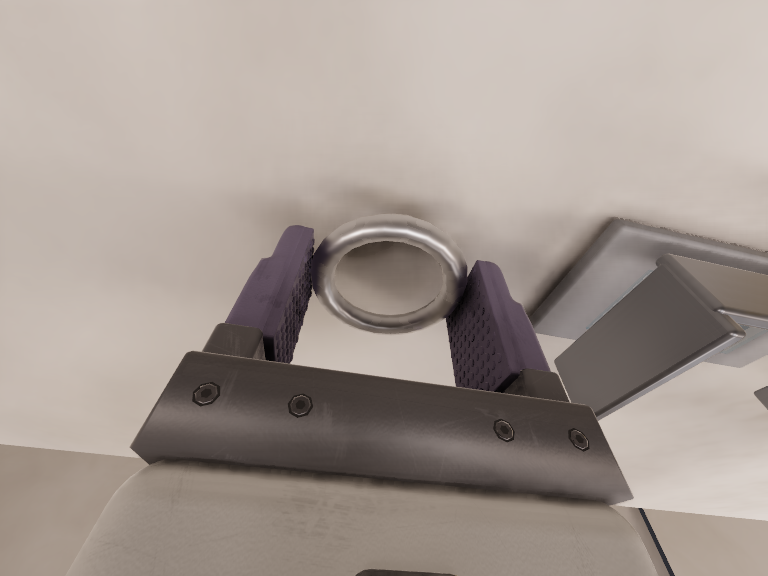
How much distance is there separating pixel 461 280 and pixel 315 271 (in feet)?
0.190

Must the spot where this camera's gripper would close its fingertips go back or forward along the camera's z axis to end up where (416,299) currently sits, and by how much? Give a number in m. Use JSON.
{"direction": "forward", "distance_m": 0.045}

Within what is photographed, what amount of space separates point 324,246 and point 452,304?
0.191 ft

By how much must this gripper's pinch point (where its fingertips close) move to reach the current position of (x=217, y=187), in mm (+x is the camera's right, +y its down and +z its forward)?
(-75, -40, 0)

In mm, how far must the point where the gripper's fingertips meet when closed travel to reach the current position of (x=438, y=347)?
97

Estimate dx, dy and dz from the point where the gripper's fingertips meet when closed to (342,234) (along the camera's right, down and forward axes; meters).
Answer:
(-0.017, -0.015, -0.025)

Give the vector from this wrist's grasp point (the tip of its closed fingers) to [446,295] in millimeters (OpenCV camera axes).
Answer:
(24, 7, -6)

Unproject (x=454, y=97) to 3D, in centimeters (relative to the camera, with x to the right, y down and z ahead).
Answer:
(2.5, -6.7, 10.5)

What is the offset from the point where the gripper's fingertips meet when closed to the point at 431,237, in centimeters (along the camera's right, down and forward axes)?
(1.5, -1.3, -2.6)

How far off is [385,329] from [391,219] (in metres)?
0.058

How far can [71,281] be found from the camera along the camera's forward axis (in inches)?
6.93

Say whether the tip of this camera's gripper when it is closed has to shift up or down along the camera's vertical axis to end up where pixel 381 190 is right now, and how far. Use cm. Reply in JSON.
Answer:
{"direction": "up", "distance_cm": 3.8}

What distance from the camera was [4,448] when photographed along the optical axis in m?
2.417

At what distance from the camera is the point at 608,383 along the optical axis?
0.127 meters

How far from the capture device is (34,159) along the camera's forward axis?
0.126m

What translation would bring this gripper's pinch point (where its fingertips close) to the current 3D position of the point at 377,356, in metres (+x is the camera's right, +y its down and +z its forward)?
(-0.007, 0.054, 0.088)

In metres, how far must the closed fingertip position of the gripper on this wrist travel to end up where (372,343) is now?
0.088

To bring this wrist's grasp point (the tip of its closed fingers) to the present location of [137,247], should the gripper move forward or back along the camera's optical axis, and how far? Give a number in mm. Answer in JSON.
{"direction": "forward", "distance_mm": 25}

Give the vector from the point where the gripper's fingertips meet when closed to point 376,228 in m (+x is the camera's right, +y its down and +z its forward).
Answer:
(-0.004, -0.016, -0.028)

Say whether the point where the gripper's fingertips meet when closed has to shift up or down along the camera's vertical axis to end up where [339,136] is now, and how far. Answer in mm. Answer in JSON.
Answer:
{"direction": "up", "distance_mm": 54}
